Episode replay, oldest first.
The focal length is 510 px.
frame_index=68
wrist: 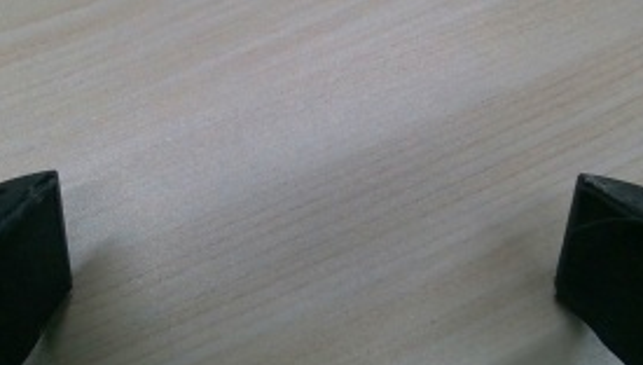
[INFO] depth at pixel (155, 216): 11cm
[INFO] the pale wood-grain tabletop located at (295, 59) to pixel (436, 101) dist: 4cm
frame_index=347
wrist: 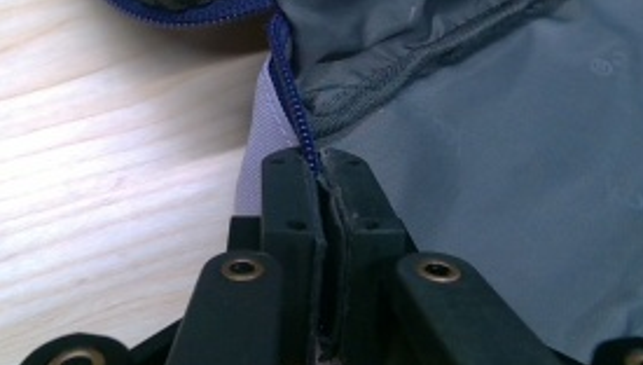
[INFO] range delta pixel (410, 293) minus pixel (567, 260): -8cm
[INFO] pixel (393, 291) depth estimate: 7cm
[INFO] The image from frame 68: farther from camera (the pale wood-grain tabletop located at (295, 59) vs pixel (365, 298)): the pale wood-grain tabletop located at (295, 59)
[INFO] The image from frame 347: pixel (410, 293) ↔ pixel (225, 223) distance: 7cm
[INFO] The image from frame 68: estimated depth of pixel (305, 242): 11cm
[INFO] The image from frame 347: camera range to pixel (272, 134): 11cm
